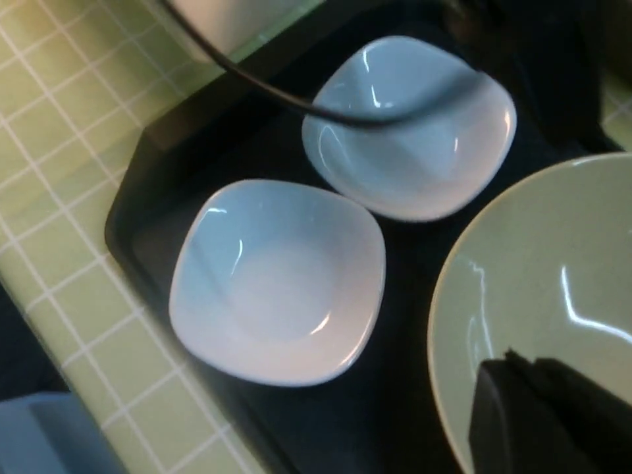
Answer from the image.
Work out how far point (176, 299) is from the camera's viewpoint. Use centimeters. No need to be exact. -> 37 cm
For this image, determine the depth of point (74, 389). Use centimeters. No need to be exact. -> 38 cm
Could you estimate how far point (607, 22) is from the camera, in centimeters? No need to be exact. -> 41 cm
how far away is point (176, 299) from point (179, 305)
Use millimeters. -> 4 mm
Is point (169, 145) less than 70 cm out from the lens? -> yes
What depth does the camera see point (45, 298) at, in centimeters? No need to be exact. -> 41 cm
